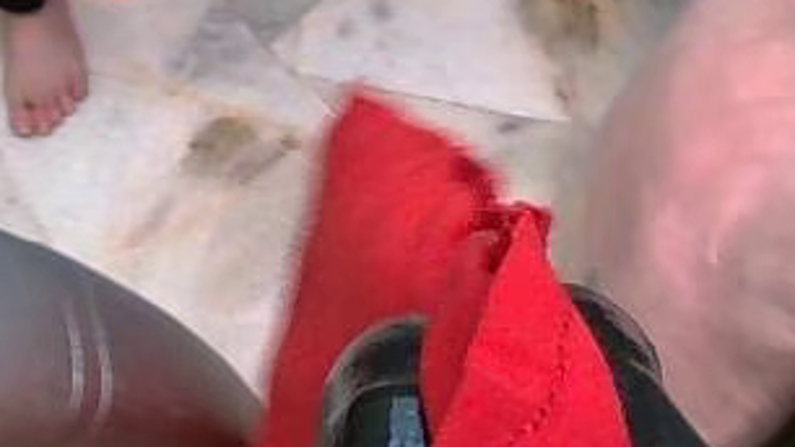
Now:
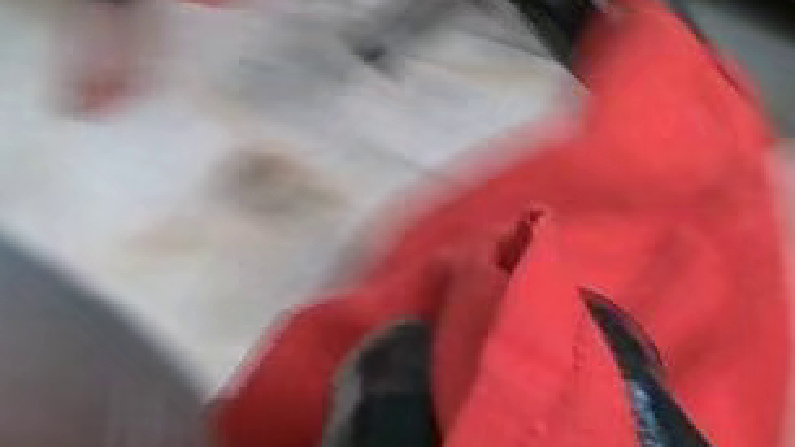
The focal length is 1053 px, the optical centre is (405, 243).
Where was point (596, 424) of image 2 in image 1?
on the gripper
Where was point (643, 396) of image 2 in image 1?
on the gripper
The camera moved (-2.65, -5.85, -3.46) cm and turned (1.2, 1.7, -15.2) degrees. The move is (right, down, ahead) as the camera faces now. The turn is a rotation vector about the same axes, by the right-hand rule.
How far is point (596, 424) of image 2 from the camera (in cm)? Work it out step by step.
Same point in image 1: it moves with the camera, so can't triangulate
Depth by eye ≈ 6.6 cm
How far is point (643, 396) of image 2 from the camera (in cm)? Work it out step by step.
Same point in image 1: it moves with the camera, so can't triangulate
Depth by eye ≈ 6.9 cm
